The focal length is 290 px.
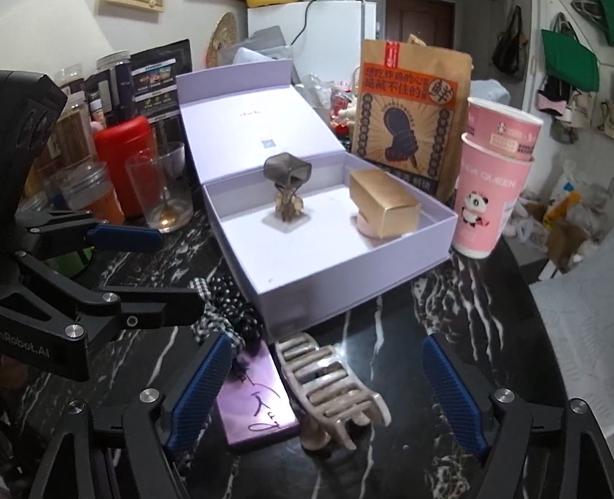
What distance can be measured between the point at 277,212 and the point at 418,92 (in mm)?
253

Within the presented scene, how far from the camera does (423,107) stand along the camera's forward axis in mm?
325

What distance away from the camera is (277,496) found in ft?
0.435

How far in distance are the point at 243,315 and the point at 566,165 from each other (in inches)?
86.68

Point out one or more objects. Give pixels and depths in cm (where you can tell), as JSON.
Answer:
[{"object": "red canister", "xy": [122, 160]}, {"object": "gold carton", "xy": [382, 205], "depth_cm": 28.0}, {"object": "open lilac box", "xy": [333, 281], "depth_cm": 22.8}, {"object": "purple card", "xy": [259, 405], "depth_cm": 17.4}]

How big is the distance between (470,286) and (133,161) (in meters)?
0.459

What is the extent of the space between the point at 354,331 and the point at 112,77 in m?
0.473

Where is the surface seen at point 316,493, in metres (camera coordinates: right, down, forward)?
(0.003, 0.154, 0.135)

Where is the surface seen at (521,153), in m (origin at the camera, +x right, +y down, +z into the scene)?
(0.206, -0.095, 0.211)

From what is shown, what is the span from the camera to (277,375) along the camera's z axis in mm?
193

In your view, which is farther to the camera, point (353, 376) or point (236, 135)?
point (236, 135)

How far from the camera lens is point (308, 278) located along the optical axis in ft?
0.700

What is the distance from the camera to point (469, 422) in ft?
0.207

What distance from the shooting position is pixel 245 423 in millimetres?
163

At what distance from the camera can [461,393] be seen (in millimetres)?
72

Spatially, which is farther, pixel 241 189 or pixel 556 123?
pixel 556 123

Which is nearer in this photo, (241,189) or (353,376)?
(353,376)

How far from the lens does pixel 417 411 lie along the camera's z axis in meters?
0.175
